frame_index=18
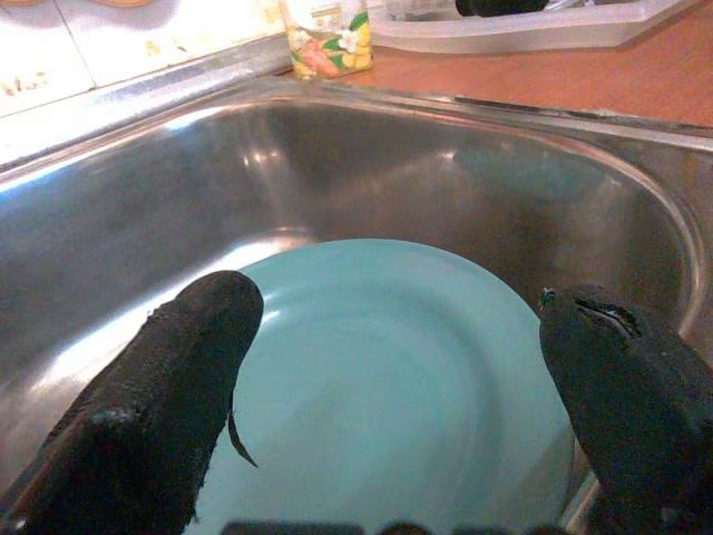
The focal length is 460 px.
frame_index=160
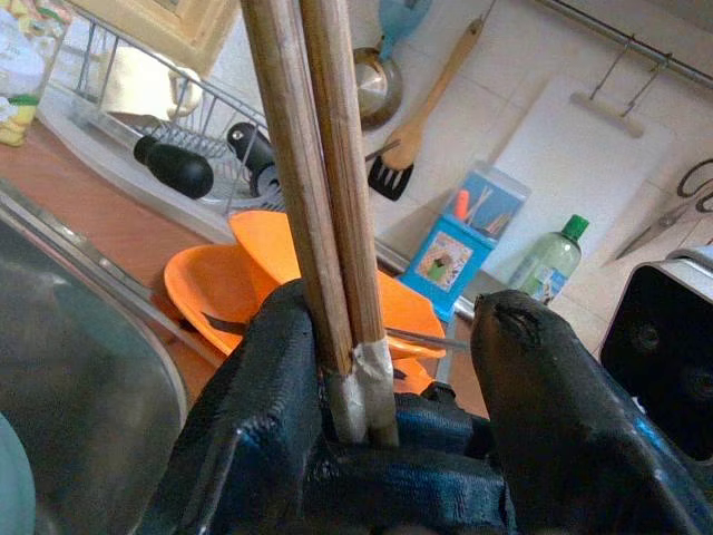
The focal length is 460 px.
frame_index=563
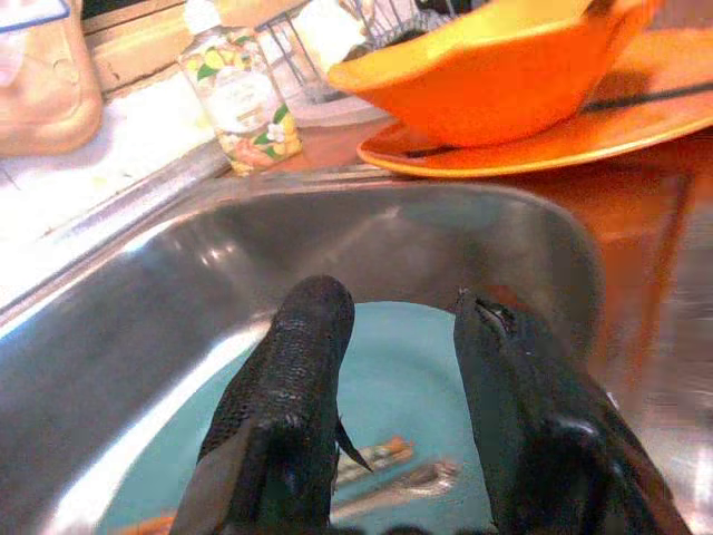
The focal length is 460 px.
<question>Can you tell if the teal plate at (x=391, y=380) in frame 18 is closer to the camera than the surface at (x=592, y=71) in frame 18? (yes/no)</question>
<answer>Yes</answer>
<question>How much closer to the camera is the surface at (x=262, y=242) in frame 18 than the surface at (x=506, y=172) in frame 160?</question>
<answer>33.4 centimetres</answer>
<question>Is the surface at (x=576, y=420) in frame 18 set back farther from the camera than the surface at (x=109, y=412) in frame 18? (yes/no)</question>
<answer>Yes</answer>
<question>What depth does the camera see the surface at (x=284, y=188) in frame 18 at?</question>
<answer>40.0 centimetres</answer>
